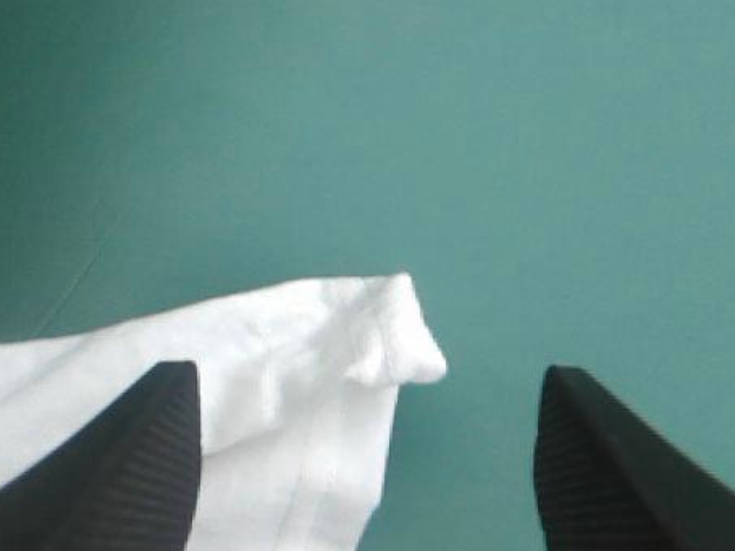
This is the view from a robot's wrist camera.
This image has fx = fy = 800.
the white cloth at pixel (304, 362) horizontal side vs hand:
left
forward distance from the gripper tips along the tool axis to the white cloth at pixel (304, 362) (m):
0.07
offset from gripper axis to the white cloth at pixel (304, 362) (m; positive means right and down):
(-0.02, 0.03)
